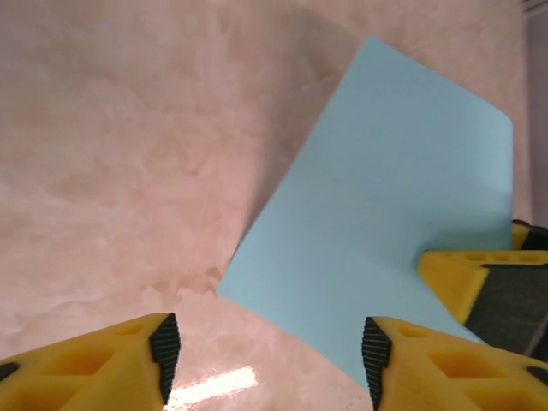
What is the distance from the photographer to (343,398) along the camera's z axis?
0.302 m

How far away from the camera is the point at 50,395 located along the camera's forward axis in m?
0.058

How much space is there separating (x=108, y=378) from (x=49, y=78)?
7.20 inches

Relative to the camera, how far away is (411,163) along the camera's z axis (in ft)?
0.666

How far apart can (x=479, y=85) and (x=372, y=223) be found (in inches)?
16.09

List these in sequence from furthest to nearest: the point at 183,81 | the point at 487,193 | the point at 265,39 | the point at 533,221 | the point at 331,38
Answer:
1. the point at 533,221
2. the point at 331,38
3. the point at 265,39
4. the point at 183,81
5. the point at 487,193

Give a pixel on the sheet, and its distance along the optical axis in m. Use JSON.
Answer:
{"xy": [384, 223], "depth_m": 0.209}

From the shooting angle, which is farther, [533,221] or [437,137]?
[533,221]

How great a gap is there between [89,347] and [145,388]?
0.015 m

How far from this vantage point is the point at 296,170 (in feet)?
0.735

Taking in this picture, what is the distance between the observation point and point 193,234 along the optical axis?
0.226 metres

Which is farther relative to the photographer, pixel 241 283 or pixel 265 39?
pixel 265 39

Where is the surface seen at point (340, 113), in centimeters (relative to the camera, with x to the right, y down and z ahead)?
(4.5, -5.9, 20.8)

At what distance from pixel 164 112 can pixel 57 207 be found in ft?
0.282

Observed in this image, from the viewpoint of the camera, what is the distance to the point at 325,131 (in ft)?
0.697

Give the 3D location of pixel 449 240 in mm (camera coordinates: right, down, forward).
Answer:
(110, 19, 203)

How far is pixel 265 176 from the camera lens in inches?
10.28

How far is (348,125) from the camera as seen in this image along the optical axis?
8.19 inches
